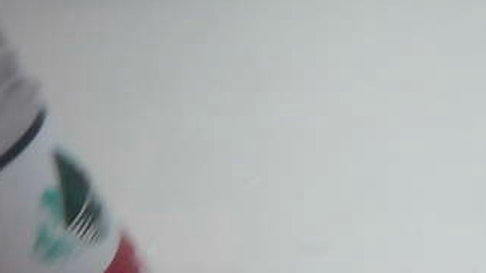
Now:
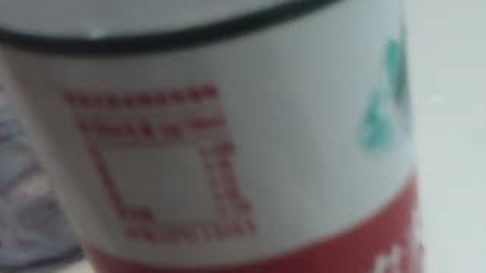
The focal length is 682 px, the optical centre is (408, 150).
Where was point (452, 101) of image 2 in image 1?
[265, 182]
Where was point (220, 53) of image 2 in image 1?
out of view
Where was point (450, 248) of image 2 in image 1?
out of view
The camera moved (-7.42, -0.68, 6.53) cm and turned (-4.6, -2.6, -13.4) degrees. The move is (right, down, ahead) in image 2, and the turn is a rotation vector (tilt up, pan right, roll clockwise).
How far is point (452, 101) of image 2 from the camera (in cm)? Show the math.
In image 1: (265, 182)
Lens distortion: small
Corrected for the turn = (265, 182) rotated by (4.6, 2.6, 13.4) degrees = (299, 97)
Shift in x = 299 − 452 = -153 px
Pixels from centre = 299 − 408 = -109 px
Depth = (focal length × move right − pixels from centre × move ahead) ÷ shift = (682 × (-7.42) − (-109) × 6.53) ÷ (-153) = (-5060.44 − (-711.77)) ÷ (-153) = -4348.67 ÷ (-153) = 28.4 cm
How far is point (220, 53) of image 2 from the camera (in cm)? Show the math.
In image 1: out of view, so can't triangulate
Depth ≈ 8.2 cm
